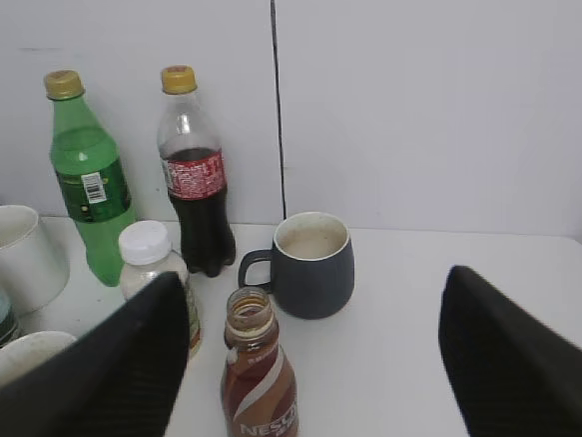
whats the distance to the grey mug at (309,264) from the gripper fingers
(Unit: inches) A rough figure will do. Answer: 13
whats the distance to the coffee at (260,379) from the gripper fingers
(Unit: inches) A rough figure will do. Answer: 9
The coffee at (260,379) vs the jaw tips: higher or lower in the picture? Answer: lower
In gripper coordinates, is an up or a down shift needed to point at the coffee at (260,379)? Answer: down
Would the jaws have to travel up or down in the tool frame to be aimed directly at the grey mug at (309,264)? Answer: down
